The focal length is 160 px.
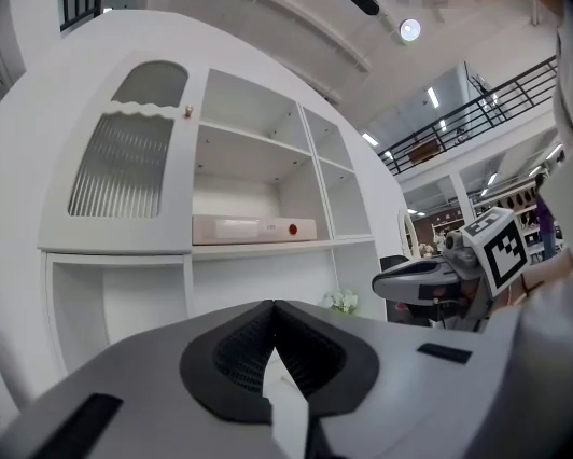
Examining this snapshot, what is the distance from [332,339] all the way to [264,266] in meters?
0.54

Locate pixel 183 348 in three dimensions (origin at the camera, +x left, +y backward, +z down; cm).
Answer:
(4.3, -5.3, 5.2)

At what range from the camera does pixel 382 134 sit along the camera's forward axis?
4.73 m

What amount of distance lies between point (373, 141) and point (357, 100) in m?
1.55

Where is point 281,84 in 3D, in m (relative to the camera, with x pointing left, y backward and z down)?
(0.022, -1.010, -1.138)

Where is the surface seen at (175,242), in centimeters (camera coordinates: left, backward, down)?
(18.6, -23.8, 2.4)

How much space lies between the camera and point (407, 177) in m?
3.10

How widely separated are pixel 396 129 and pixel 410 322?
20.205 ft

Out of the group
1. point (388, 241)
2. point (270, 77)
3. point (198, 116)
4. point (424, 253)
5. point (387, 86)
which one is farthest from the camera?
point (387, 86)

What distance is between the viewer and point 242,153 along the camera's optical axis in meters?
0.46

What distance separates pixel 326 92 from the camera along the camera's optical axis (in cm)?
391.5

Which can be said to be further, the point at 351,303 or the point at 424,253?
the point at 424,253

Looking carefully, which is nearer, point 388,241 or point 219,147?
point 219,147

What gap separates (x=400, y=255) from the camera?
1.06 metres

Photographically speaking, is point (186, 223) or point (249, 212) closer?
point (186, 223)

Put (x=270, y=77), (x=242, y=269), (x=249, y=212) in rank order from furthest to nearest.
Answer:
1. (x=270, y=77)
2. (x=249, y=212)
3. (x=242, y=269)

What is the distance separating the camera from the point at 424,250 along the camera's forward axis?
1.82 metres

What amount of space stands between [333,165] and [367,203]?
2.582 ft

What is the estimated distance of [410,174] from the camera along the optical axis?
3.03m

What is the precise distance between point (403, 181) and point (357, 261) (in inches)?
141.56

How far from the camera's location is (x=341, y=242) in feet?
1.69

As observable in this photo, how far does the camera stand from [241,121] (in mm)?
632

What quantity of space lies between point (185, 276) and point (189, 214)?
10.9 cm
